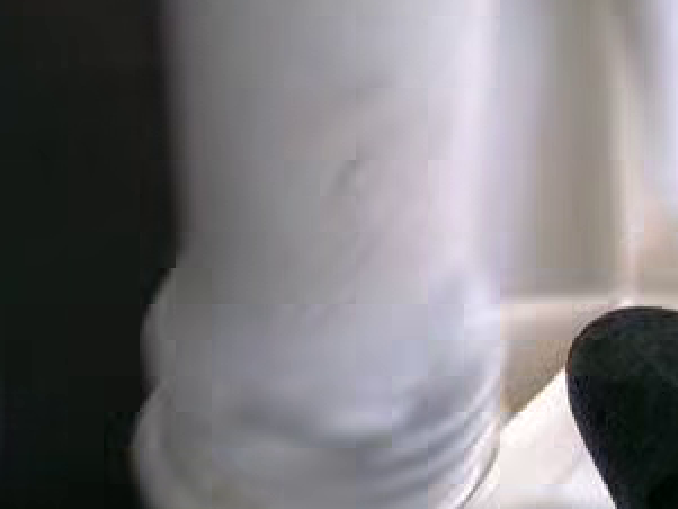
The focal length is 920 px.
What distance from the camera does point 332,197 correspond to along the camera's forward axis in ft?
0.35

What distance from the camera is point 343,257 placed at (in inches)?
4.42

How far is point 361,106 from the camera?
0.10 m

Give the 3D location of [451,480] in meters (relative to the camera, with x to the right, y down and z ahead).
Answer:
(0.015, 0.030, 0.126)

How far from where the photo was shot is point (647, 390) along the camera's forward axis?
8.8 centimetres

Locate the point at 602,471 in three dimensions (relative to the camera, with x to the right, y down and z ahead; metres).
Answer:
(0.027, 0.022, 0.098)

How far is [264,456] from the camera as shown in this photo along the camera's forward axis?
0.397ft

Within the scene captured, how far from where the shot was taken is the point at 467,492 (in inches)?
5.10

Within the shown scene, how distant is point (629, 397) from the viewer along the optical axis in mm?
90

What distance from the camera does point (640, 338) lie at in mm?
94

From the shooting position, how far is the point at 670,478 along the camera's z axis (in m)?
0.09
